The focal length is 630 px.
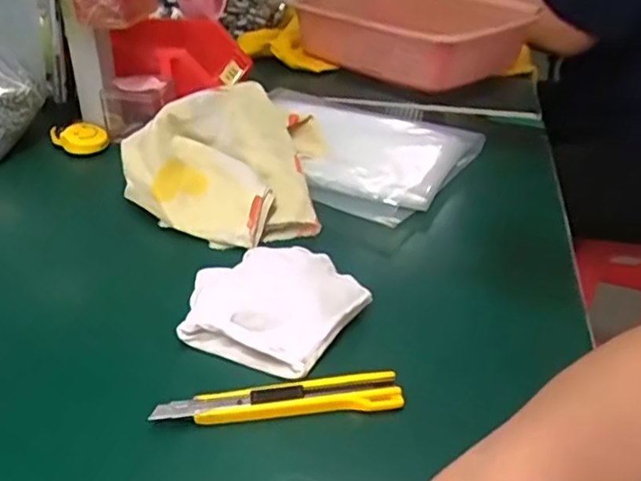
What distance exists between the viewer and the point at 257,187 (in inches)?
19.55

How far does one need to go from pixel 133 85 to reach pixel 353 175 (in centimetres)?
25.6

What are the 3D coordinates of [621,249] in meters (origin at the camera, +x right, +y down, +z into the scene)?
(0.520, 0.016, 1.109)

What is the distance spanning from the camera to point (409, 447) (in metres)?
0.55

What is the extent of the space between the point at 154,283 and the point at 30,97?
0.769ft

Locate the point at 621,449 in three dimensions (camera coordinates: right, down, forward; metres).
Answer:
(0.132, 0.092, 0.283)

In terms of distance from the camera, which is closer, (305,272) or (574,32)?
(305,272)

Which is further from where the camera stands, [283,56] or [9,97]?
[283,56]

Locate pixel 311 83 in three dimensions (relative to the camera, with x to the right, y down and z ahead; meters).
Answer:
(-0.012, -0.205, 0.817)

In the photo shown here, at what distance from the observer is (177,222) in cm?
48.7

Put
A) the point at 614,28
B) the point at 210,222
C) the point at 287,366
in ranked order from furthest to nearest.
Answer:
the point at 614,28, the point at 210,222, the point at 287,366

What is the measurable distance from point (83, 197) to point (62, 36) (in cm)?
15.9

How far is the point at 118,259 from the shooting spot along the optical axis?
21.21 inches

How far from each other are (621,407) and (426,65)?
1.894 ft

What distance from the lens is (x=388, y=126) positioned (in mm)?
634

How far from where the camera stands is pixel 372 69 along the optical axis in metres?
0.84

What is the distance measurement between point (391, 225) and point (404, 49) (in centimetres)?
33.6

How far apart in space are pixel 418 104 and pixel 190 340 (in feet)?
1.47

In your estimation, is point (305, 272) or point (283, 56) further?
point (283, 56)

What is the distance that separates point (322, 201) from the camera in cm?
52.5

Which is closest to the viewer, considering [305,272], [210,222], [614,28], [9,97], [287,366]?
[287,366]

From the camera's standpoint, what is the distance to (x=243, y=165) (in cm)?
51.2

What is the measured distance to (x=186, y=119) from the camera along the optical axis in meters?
0.54
